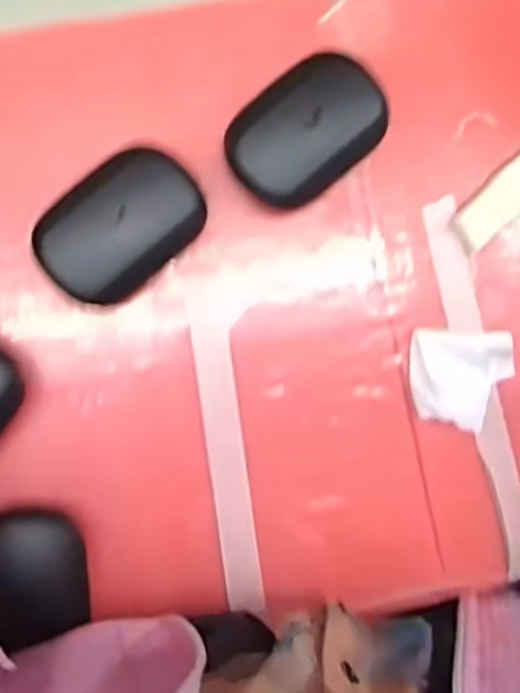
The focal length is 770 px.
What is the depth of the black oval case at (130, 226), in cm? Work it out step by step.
Endpoints: (54, 282), (184, 168)
Actual size ≈ 8.6 cm
Size in pixels = √((184 - 54)² + (282 - 168)²) = 173 px
Distance from the camera = focal length · actual size / size in pixels = 770 · 8.6 / 173 = 38.3 cm
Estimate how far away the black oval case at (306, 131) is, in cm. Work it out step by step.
Endpoints: (241, 182), (370, 73)
Actual size ≈ 8.6 cm
Size in pixels = √((370 - 241)² + (182 - 73)²) = 169 px
Distance from the camera = focal length · actual size / size in pixels = 770 · 8.6 / 169 = 39.2 cm
